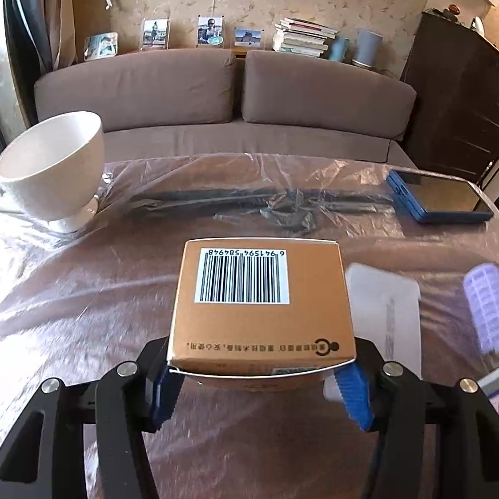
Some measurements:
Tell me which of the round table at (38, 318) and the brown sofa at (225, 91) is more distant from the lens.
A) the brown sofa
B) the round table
A)
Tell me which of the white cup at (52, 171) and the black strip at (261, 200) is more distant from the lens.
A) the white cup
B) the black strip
B)
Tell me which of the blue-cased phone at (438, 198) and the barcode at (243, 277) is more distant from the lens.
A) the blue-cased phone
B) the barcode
A)
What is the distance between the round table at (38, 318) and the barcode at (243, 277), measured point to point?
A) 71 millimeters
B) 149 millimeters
B)
